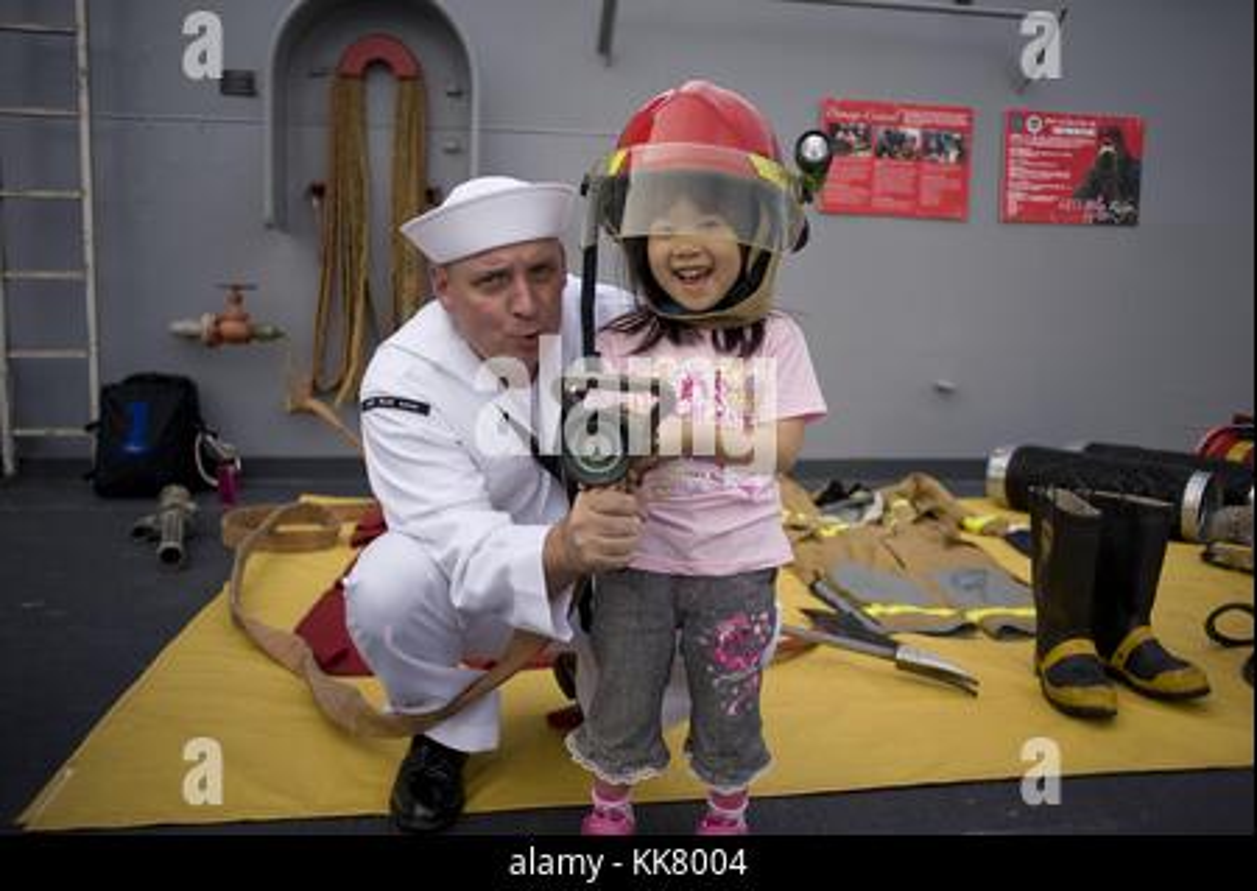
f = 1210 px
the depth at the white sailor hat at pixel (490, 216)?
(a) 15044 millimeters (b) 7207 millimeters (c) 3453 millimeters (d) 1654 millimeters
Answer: d
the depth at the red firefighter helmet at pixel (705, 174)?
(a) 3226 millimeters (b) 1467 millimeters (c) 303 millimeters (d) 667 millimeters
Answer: b
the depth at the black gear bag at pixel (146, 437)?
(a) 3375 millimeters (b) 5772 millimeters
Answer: a
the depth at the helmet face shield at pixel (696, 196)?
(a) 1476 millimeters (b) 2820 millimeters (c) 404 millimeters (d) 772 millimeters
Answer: a
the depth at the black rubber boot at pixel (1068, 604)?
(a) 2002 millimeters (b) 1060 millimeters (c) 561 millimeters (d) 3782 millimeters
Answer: a
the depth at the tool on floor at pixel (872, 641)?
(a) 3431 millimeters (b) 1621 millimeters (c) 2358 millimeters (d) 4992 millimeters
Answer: c
